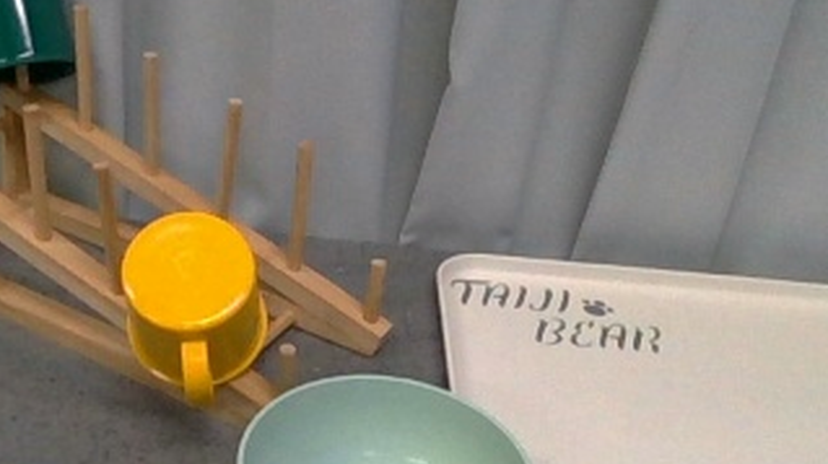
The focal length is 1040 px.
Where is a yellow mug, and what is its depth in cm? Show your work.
Pixel: (198, 320)
Edge pixels: (186, 215), (205, 403)
Apparent size = sqrt((205 - 186)**2 + (403 - 215)**2) = 189 px
Actual size ~ 9.5 cm
Distance from the camera = focal length * actual size / apparent size = 1040 * 9.5 / 189 = 52.3 cm
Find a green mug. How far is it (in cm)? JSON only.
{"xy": [14, 14], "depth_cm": 67.3}
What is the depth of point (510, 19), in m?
0.655
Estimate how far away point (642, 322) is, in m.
0.698
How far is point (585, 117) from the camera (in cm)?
71.1
